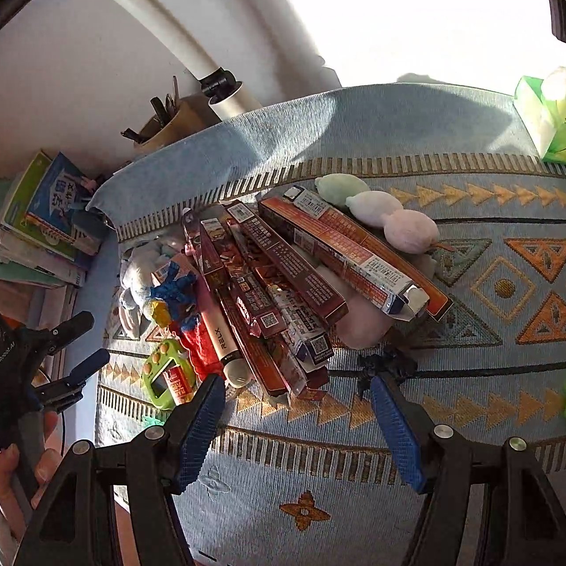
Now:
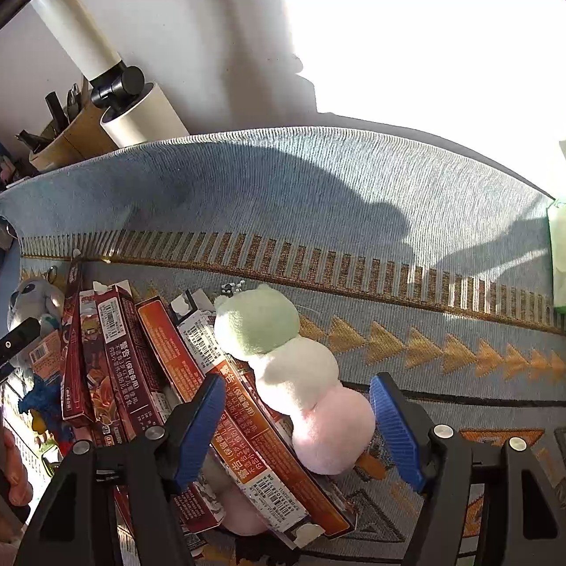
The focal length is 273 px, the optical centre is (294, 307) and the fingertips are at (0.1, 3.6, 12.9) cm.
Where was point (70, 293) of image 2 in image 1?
[191, 226]
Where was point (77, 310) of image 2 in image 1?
[202, 228]
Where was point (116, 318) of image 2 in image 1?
[244, 210]
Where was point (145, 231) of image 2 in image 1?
[247, 178]
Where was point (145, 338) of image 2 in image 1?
[268, 218]
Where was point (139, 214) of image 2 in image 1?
[238, 171]
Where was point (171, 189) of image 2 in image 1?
[262, 147]
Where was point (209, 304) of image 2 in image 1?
[311, 186]
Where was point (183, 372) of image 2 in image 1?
[302, 219]
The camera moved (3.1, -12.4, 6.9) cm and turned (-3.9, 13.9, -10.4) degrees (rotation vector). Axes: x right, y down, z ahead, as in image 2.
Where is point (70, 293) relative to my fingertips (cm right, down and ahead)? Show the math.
Same point in image 1: (191, 226)
Lens distortion: too large to triangulate
Depth ≈ 17.5 cm
Right of the camera ≈ -19.2 cm
Down from the camera ≈ -1.2 cm
Offset = (right, down, depth) - fingertips = (-19.2, -1.2, 17.5) - (0.1, 3.6, 12.9) = (-19.3, -4.8, 4.6) cm
Between the fingers? no
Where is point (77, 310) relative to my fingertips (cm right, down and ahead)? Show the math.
Same point in image 1: (202, 228)
Lens distortion: too large to triangulate
Depth ≈ 16.5 cm
Right of the camera ≈ -17.2 cm
Down from the camera ≈ 0.2 cm
Offset = (right, down, depth) - fingertips = (-17.2, 0.2, 16.5) - (0.1, 3.6, 12.9) = (-17.3, -3.4, 3.6) cm
Between the fingers? no
